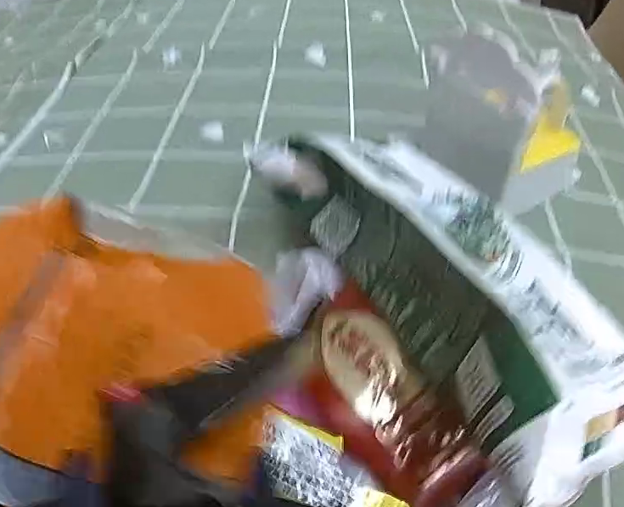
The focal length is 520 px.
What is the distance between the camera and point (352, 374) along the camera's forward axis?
0.156 m

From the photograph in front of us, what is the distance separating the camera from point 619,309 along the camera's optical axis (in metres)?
0.202

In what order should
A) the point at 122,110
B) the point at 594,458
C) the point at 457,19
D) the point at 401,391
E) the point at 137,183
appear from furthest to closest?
the point at 457,19 → the point at 122,110 → the point at 137,183 → the point at 401,391 → the point at 594,458

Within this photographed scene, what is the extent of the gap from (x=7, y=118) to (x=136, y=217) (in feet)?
0.523

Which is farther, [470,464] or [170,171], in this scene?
[170,171]

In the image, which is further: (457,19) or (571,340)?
(457,19)

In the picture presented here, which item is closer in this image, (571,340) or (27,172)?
(571,340)

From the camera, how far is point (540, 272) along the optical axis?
0.150 meters

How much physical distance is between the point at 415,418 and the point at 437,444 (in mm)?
10

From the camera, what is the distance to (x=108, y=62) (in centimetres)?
34.9

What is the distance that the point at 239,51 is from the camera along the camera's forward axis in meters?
0.350

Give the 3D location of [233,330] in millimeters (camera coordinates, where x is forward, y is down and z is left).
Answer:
(151, 22, 23)

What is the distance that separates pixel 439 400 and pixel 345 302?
0.151 ft

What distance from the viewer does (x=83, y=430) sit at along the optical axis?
115 millimetres

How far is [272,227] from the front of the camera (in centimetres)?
22.4

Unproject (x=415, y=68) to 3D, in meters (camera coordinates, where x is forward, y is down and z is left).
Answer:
(0.336, -0.124, -0.075)

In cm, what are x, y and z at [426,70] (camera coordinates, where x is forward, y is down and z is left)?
(33.6, -12.3, -8.2)

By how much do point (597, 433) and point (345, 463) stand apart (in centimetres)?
6.9

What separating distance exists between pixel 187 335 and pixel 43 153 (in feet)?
0.617

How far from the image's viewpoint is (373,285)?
17.0cm

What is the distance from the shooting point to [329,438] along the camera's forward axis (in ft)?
0.462

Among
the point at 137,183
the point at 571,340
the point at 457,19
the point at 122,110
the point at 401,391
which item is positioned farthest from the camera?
the point at 457,19

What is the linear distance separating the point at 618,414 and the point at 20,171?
0.290 metres
